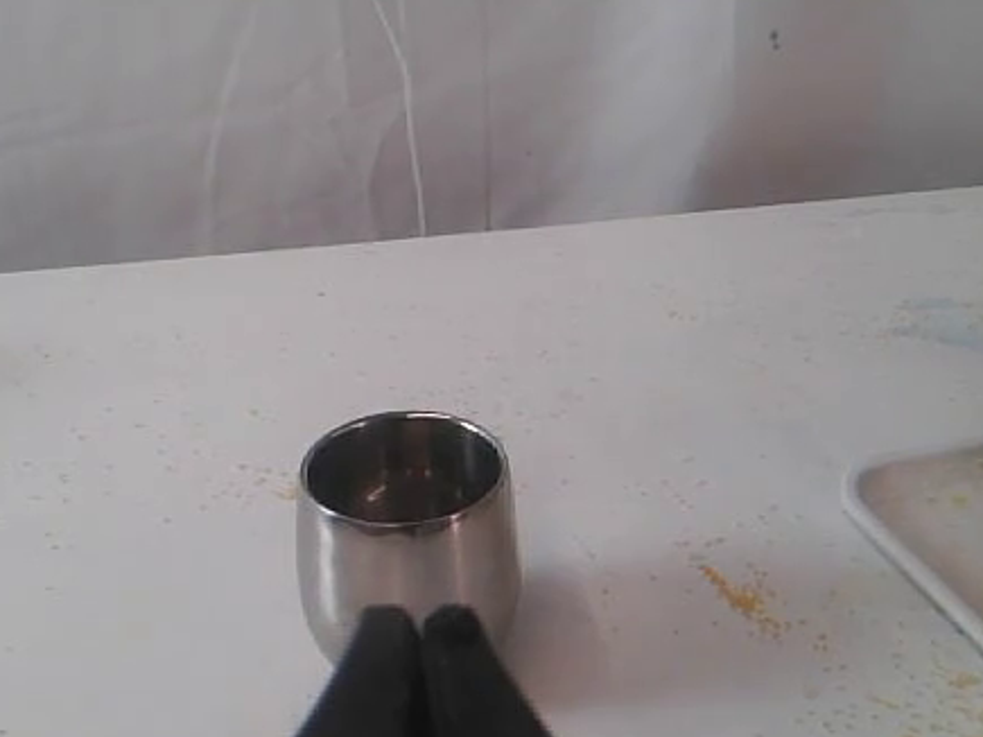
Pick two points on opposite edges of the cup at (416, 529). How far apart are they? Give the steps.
Real size ≈ 6.9 cm
Edge pixels: (297, 543), (515, 519)
Size in pixels = √((515 - 297)² + (543 - 519)²) = 219 px
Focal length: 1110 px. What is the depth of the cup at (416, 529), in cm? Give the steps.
Distance = focal length × real size / size in pixels = 1110 × 6.9 / 219 = 35.0 cm
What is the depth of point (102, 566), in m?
0.440
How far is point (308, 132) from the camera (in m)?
0.758
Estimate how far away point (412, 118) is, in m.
0.756
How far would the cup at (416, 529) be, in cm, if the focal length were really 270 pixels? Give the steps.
Distance = focal length × real size / size in pixels = 270 × 6.9 / 219 = 8.5 cm
